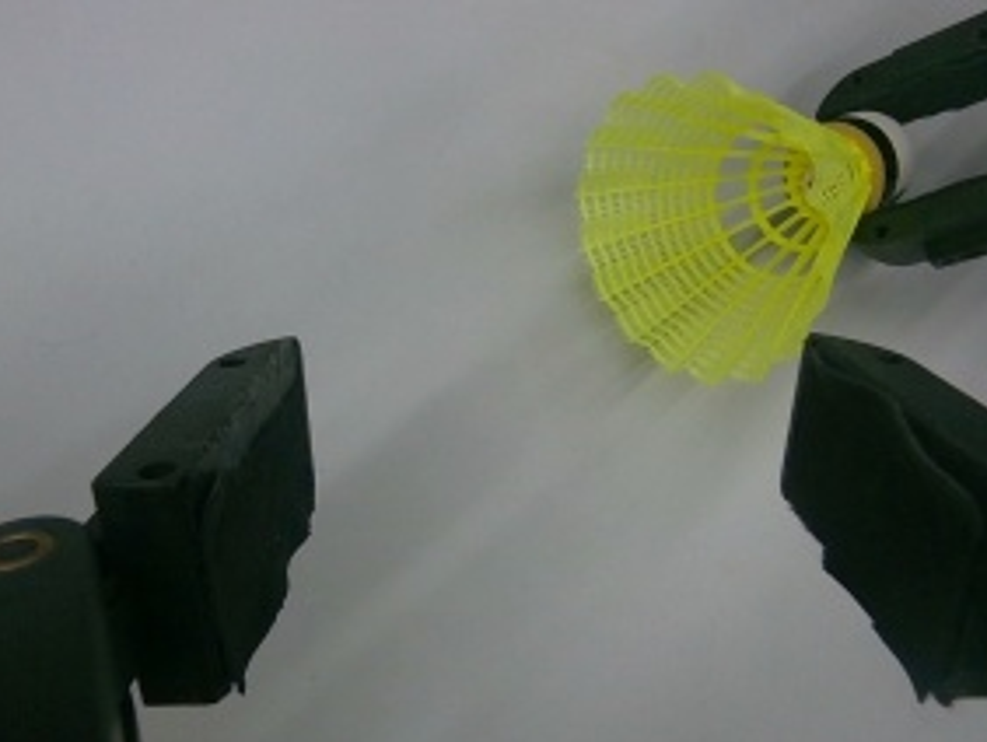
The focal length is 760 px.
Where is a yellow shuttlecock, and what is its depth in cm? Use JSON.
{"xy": [729, 187], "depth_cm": 18.4}
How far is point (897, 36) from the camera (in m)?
0.232
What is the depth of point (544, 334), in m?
0.194
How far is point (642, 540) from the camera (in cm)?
18.7
